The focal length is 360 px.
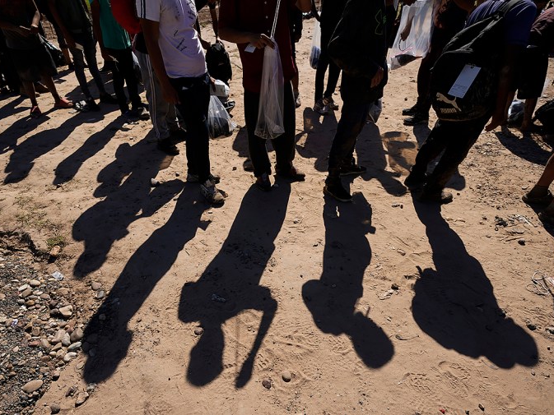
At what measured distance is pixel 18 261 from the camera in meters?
2.94

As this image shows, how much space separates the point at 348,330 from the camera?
242cm

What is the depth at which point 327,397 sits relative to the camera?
208 cm

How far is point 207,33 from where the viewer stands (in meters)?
9.27

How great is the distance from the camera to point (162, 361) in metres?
2.23

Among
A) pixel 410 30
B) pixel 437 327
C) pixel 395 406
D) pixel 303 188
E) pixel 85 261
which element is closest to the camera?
pixel 395 406

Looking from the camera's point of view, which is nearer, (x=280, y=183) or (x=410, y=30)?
(x=280, y=183)

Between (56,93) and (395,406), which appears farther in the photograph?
(56,93)

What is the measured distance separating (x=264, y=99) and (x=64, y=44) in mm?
6200

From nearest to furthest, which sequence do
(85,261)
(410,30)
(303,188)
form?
(85,261) < (303,188) < (410,30)

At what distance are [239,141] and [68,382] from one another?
3242 mm

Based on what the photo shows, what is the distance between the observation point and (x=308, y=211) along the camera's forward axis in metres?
3.49

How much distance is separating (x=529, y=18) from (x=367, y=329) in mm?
2399

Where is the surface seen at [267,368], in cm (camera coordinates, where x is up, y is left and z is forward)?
(-99, 6, 221)

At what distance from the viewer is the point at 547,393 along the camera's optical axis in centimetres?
213

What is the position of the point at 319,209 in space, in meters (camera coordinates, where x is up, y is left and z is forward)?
(-0.03, -0.42, 3.51)

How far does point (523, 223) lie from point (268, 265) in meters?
2.42

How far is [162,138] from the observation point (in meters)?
4.32

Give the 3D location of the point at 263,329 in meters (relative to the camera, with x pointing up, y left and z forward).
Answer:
(-0.83, 0.09, 2.43)

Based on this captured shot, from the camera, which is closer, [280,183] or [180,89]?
[180,89]

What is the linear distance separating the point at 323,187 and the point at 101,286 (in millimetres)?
2244

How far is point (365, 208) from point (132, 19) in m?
2.67

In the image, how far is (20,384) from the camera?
6.94 feet
